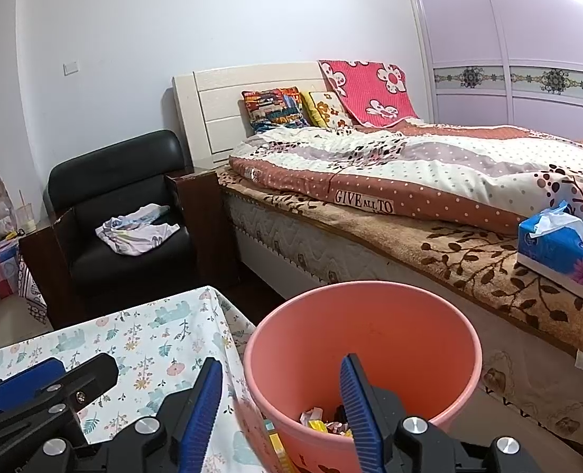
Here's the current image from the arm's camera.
measured distance the bucket at pixel <363, 313> to the spot at pixel <20, 323>: 60 inches
range to the spot at pixel <277, 172>: 42 inches
the bucket at pixel <363, 313>/the spot at pixel <534, 129> closer to camera: the bucket at pixel <363, 313>
the spot at pixel <277, 172> → the spot at pixel <223, 404> length: 34 inches
the spot at pixel <66, 342> depth value: 15 inches
real distance the spot at pixel <66, 342> to the spot at pixel <150, 116>: 68 inches
lens-to-spot at pixel <150, 116> distance: 69 inches
